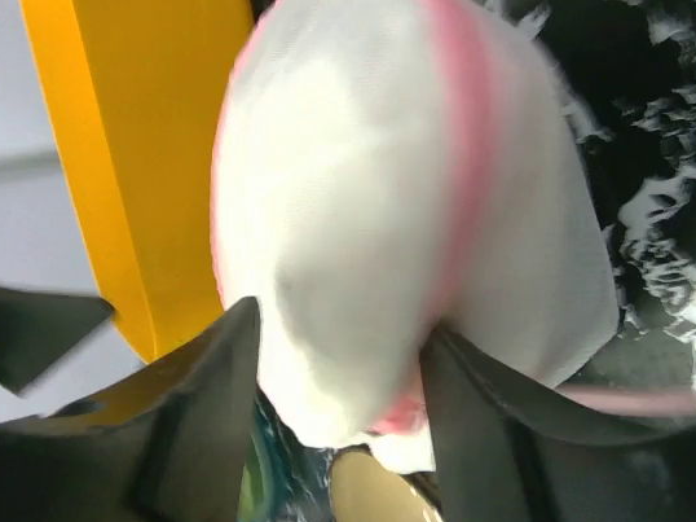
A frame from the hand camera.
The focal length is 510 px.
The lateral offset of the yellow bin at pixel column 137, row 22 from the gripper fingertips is 5 inches left.
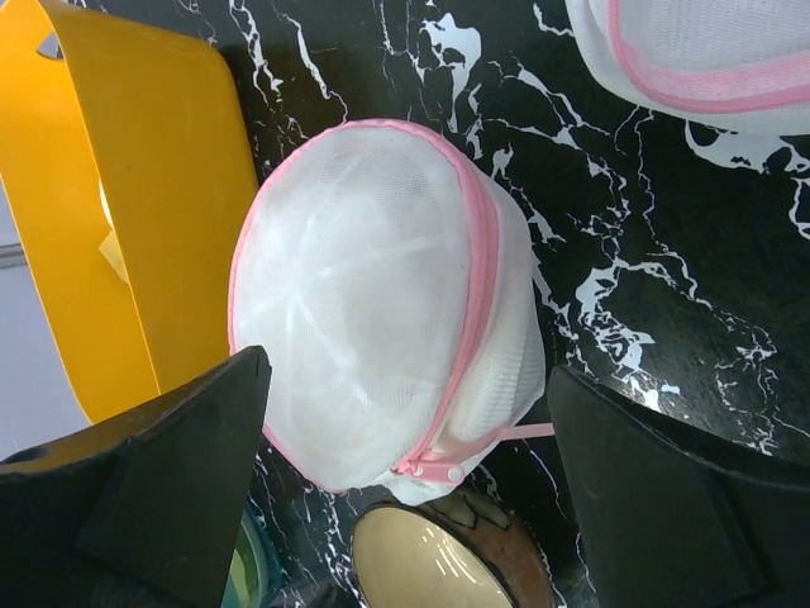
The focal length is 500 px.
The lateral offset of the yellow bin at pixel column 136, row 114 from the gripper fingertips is 6 inches left.
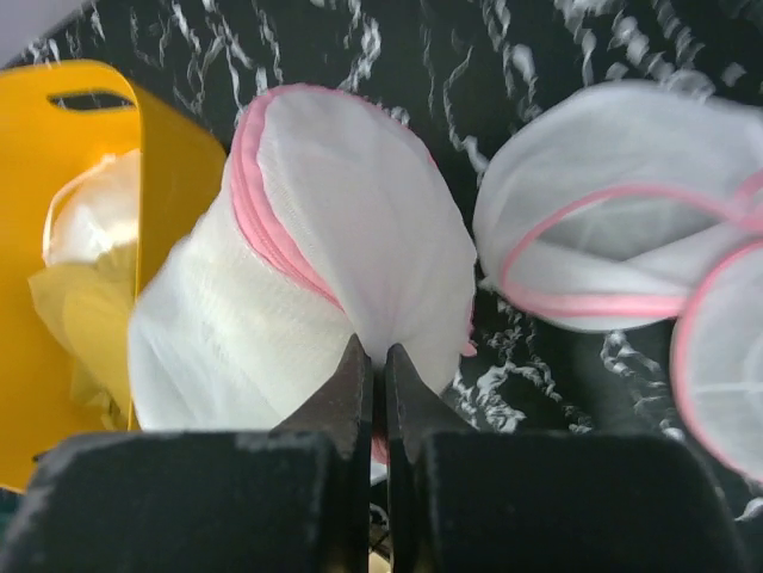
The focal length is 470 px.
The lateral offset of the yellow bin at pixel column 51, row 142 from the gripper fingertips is 12 inches left.
